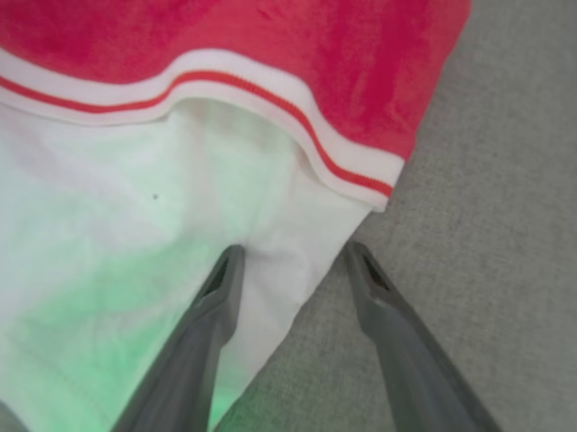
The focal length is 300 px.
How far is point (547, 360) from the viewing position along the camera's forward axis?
0.321 ft

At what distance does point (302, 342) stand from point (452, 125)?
3.61 inches

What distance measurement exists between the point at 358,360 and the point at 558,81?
12.9 centimetres

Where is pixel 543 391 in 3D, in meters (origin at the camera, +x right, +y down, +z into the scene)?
(0.087, 0.061, 0.097)

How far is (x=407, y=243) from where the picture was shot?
9.8cm

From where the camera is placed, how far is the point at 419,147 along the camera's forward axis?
10.1cm

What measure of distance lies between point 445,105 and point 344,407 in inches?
4.24

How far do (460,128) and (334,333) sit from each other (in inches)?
3.30

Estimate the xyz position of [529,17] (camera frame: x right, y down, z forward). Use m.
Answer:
(0.096, -0.079, 0.109)

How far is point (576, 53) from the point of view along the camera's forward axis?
0.108 metres

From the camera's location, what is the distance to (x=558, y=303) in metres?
0.100

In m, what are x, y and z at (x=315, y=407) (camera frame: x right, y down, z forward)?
(0.008, 0.060, 0.093)

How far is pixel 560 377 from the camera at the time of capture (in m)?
0.098

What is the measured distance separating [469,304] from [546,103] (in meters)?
0.082

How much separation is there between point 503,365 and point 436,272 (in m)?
0.039

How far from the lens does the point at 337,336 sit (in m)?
0.097

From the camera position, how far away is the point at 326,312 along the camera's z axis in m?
0.097

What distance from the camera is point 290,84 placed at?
84 mm
